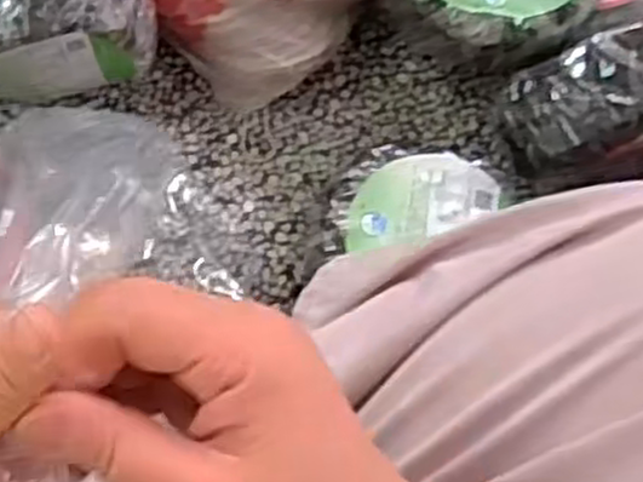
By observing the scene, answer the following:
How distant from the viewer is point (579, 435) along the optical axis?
0.426 metres

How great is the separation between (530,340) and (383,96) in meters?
0.507

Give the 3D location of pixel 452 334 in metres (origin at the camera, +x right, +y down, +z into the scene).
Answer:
(0.058, 0.045, 0.476)

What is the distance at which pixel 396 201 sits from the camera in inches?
31.33

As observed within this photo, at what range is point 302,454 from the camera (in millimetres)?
261

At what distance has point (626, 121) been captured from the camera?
0.784 m

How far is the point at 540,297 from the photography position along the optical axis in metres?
0.463

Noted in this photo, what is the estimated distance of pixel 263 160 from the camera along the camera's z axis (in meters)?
0.878

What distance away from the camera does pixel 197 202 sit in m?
0.846

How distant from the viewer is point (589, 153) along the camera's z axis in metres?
0.805

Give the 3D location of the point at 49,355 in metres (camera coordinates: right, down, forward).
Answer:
(-0.074, 0.032, 0.235)

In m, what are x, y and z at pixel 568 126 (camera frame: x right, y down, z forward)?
(0.189, -0.096, 0.802)

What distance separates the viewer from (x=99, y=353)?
0.261 metres

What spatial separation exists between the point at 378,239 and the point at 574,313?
1.112 feet
